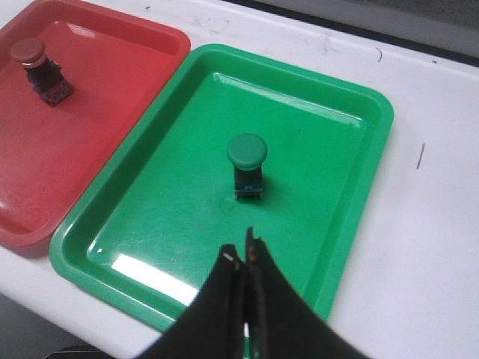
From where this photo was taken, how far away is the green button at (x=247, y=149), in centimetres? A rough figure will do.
Somewhere near 34 centimetres.
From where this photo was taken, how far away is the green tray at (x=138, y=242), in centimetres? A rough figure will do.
Somewhere near 37 centimetres.
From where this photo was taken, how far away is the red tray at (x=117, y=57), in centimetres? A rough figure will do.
Somewhere near 51 centimetres.
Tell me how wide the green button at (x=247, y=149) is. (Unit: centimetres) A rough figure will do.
About 4 centimetres.
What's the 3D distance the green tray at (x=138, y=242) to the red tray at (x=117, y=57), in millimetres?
roughly 273 millimetres
